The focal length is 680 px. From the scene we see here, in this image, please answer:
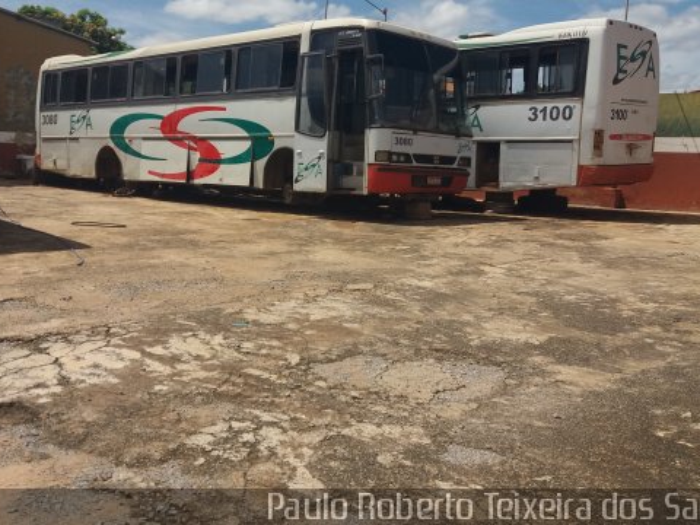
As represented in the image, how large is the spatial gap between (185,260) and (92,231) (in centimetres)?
255

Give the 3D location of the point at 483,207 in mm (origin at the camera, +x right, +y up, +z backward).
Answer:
(2751, 1133, -14317)

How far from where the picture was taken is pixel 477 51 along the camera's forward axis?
43.7 feet

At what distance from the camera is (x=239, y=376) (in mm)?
3496

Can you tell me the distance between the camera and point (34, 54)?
21059mm

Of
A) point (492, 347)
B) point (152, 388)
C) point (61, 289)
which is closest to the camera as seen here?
point (152, 388)

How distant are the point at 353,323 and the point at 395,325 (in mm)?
289

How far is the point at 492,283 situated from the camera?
6367 millimetres

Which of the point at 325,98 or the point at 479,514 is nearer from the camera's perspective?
the point at 479,514

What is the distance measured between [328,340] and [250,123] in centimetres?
861

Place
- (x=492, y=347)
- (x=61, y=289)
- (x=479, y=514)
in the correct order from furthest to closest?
(x=61, y=289) → (x=492, y=347) → (x=479, y=514)

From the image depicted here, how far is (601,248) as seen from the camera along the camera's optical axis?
897 centimetres

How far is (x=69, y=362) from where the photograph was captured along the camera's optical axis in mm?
3525

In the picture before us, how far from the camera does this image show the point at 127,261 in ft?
21.6

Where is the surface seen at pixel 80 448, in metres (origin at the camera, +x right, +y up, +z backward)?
(-1.07, -0.74, -2.63)

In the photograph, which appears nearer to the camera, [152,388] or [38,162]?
[152,388]

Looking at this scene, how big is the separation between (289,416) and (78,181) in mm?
16723

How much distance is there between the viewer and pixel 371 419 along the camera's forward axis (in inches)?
122

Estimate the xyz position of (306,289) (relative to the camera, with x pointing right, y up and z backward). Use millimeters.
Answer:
(-362, -226, -5684)

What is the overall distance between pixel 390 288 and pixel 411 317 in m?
1.00

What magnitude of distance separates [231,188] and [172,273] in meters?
7.52

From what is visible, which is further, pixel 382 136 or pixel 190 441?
pixel 382 136

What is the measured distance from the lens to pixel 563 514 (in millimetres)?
2418
